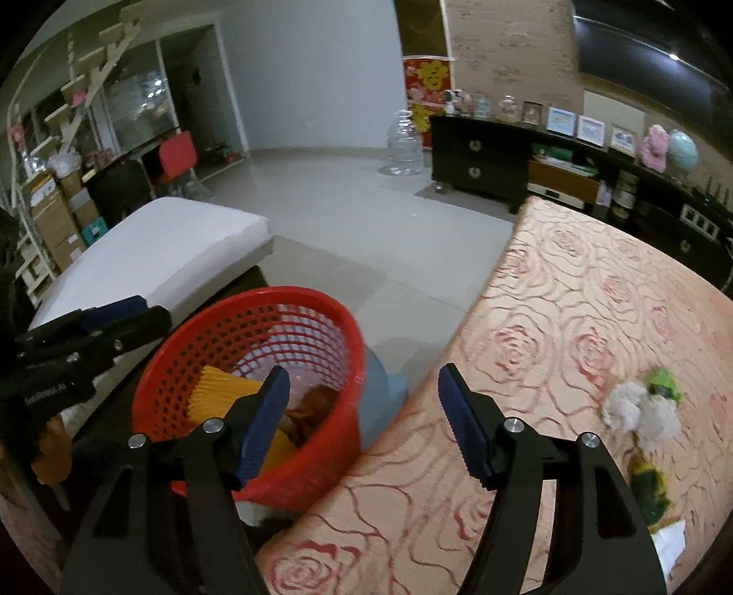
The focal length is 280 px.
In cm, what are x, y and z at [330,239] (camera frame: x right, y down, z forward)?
(-15.0, -27.6, 122.8)

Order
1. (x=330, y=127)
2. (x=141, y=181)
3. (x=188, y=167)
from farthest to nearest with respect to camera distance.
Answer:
(x=330, y=127), (x=188, y=167), (x=141, y=181)

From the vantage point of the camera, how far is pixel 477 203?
1.301 metres

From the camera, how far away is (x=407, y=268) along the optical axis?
100.6cm

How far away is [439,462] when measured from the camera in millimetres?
187

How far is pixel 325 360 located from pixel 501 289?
218 millimetres

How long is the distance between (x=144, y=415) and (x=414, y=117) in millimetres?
2013

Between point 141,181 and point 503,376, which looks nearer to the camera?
point 503,376

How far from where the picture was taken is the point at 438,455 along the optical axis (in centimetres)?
19.1

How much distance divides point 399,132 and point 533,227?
147.9 cm

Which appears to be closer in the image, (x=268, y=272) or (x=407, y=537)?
(x=407, y=537)

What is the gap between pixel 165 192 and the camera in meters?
1.928

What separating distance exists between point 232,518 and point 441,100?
6.355 ft

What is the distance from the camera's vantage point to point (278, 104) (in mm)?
2257

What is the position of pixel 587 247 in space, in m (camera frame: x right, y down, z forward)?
(0.363, -0.088, 0.349)

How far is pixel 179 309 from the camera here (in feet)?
1.371

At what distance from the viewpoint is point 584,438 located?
0.060 m

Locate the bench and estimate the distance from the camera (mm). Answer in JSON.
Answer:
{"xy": [573, 321], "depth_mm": 259}
